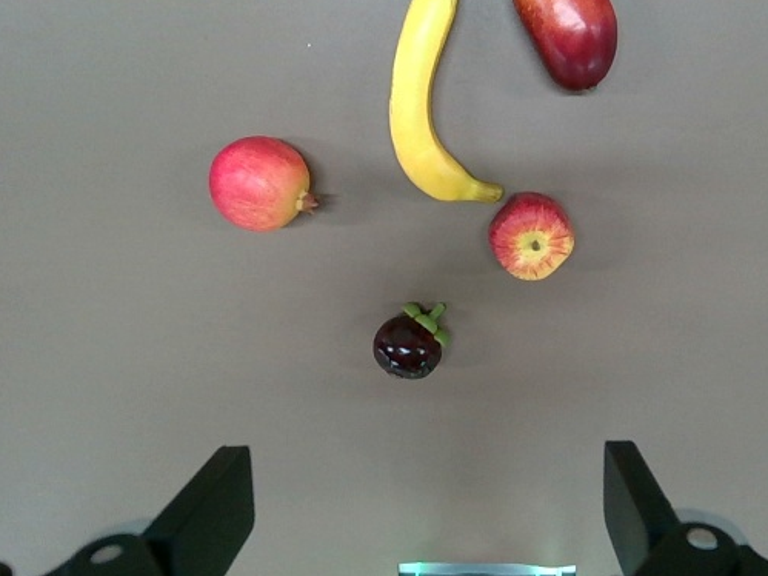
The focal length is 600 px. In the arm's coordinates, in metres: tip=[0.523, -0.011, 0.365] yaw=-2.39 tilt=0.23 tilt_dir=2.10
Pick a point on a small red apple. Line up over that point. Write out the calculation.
Small red apple: at (531, 236)
Where the gripper would land: (479, 169)
Offset right in the image: about 0.043 m
Offset up in the image: about -0.042 m
Image right, in the arm's axes = (cos(yaw), sin(yaw)) = (cos(-2.39), sin(-2.39)) = (-0.731, -0.683)
Image up, in the arm's axes = (-sin(yaw), cos(yaw)) = (0.683, -0.731)
Move = offset right * image right + offset up * image up = 0.043 * (-0.731, -0.683) + (-0.042) * (0.683, -0.731) = (-0.060, 0.001) m
New position = tip + move = (0.523, -0.011) + (-0.060, 0.001) = (0.463, -0.010) m
Length of the move = sqrt((-0.060)^2 + 0.001^2) = 0.060 m
Lined up already (within 0.02 m)? 0.060 >= 0.02, so no
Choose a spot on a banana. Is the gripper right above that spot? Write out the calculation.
Banana: at (428, 164)
Where the gripper would land: (479, 169)
Offset right in the image: about -0.040 m
Offset up in the image: about 0.011 m
Image right, in the arm's axes = (cos(yaw), sin(yaw)) = (cos(-2.39), sin(-2.39)) = (-0.731, -0.683)
Image up, in the arm's axes = (-sin(yaw), cos(yaw)) = (0.683, -0.731)
Move = offset right * image right + offset up * image up = -0.040 * (-0.731, -0.683) + 0.011 * (0.683, -0.731) = (0.037, 0.019) m
New position = tip + move = (0.523, -0.011) + (0.037, 0.019) = (0.560, 0.008) m
Length of the move = sqrt(0.037^2 + 0.019^2) = 0.042 m
Lined up (within 0.02 m)? 0.042 >= 0.02, so no
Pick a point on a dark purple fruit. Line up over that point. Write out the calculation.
Dark purple fruit: at (408, 344)
Where the gripper would land: (479, 169)
Offset right in the image: about -0.062 m
Offset up in the image: about -0.144 m
Image right, in the arm's axes = (cos(yaw), sin(yaw)) = (cos(-2.39), sin(-2.39)) = (-0.731, -0.683)
Image up, in the arm's axes = (-sin(yaw), cos(yaw)) = (0.683, -0.731)
Move = offset right * image right + offset up * image up = -0.062 * (-0.731, -0.683) + (-0.144) * (0.683, -0.731) = (-0.053, 0.148) m
New position = tip + move = (0.523, -0.011) + (-0.053, 0.148) = (0.470, 0.137) m
Length of the move = sqrt((-0.053)^2 + 0.148^2) = 0.157 m
Lined up already (within 0.02 m)? 0.157 >= 0.02, so no
